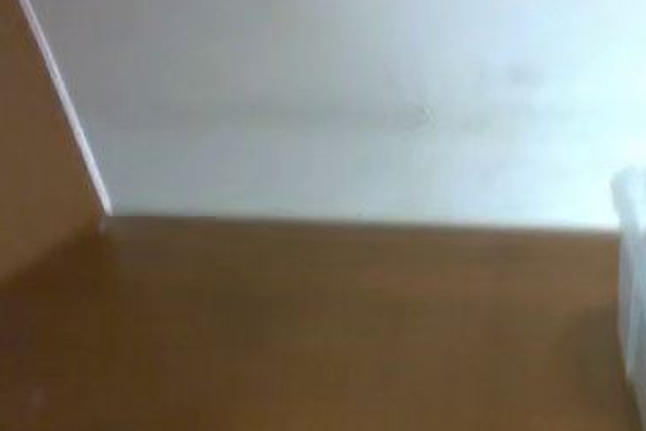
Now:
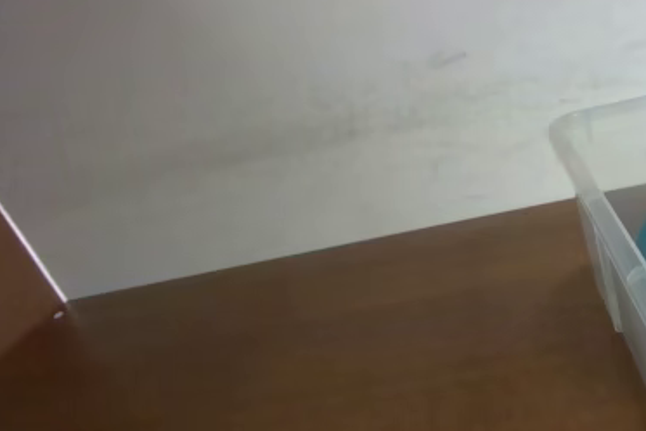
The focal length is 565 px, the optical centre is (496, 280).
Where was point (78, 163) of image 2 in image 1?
[154, 88]
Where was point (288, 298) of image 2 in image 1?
[325, 264]
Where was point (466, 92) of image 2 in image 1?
[536, 110]
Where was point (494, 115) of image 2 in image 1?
[556, 137]
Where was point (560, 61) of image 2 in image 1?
[631, 103]
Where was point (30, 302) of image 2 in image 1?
[79, 206]
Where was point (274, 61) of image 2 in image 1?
[363, 38]
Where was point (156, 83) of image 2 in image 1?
[247, 32]
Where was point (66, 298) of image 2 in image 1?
[110, 212]
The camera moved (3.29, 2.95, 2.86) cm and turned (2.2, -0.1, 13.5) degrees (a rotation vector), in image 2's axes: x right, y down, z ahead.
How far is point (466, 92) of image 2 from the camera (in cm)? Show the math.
Match in image 1: (536, 110)
Lens distortion: small
Without the rotation = (536, 110) rotated by (-2.2, 0.1, -13.5) degrees = (499, 129)
Shift in y = 129 - 92 = 37 px
Pixels from centre = 129 - 280 = -151 px
Depth = (focal length × move down - pixels from centre × move ahead) / shift = (565 × 2.95 - (-151) × 2.86) / 37 = (1666.75 - (-431.86)) / 37 = 2098.61 / 37 = 56.7 cm
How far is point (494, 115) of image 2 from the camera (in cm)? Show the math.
Match in image 1: (556, 137)
Lens distortion: small
Without the rotation = (556, 137) rotated by (-2.2, 0.1, -13.5) degrees = (524, 150)
Shift in y = 150 - 115 = 35 px
Pixels from centre = 150 - 280 = -130 px
Depth = (focal length × move down - pixels from centre × move ahead) / shift = (565 × 2.95 - (-130) × 2.86) / 35 = (1666.75 - (-371.8)) / 35 = 2038.55 / 35 = 58.2 cm
